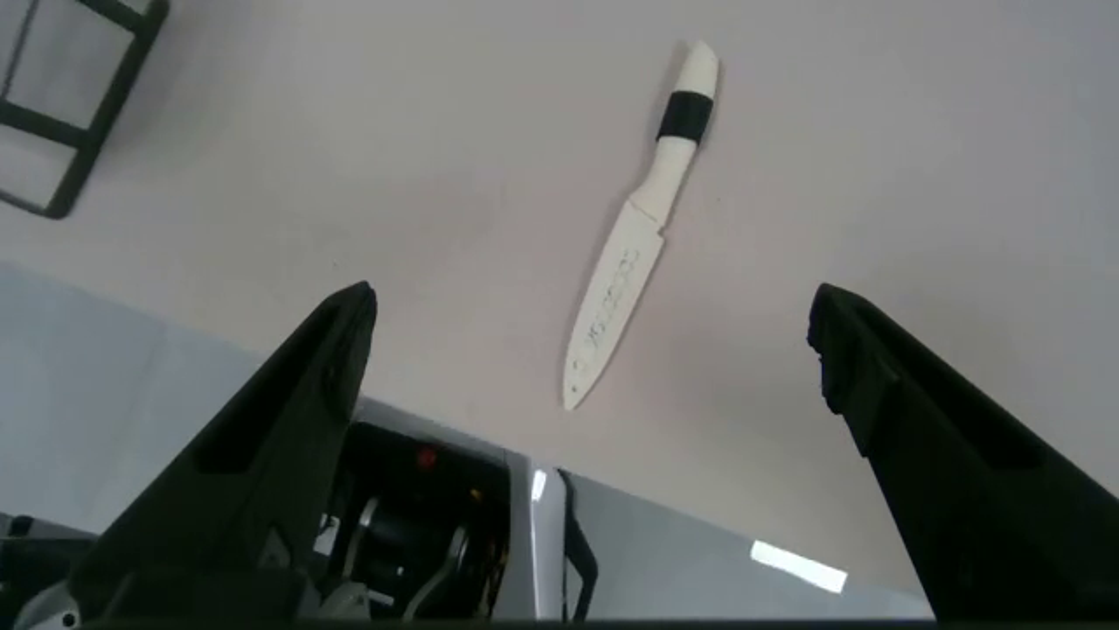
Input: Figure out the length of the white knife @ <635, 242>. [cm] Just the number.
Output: 20.0
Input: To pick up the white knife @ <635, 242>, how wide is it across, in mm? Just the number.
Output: 24
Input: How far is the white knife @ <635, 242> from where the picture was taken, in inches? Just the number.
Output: 11.7
